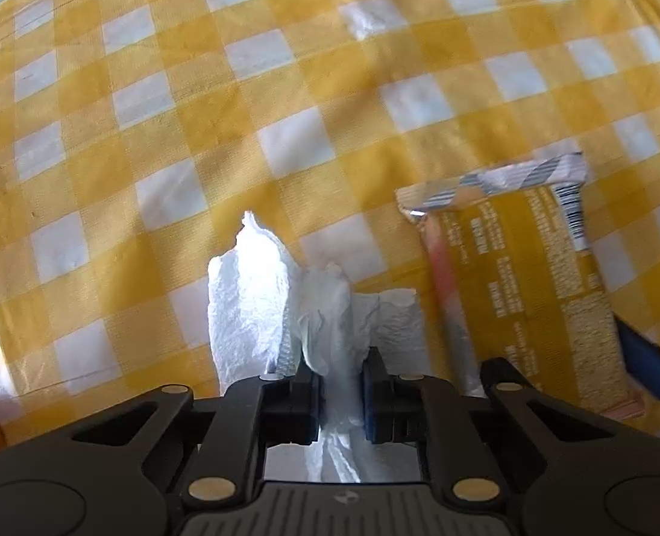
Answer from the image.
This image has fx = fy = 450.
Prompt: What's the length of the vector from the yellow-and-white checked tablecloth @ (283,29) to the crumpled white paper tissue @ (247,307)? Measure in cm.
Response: 14.2 cm

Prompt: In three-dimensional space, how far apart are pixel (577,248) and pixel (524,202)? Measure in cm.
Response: 2.9 cm

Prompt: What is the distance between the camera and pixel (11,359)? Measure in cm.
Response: 17.2 cm

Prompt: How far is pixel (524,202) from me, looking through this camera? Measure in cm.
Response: 16.8 cm

